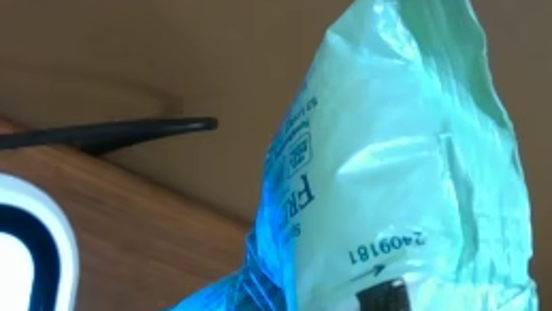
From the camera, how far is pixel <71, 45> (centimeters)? 26 cm
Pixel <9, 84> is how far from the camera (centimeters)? 28 cm
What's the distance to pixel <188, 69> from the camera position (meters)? 0.28 m
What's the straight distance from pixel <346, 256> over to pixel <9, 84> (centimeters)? 24 cm
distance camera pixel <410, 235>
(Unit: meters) 0.07 m
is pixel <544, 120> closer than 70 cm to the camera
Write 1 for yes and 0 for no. 1
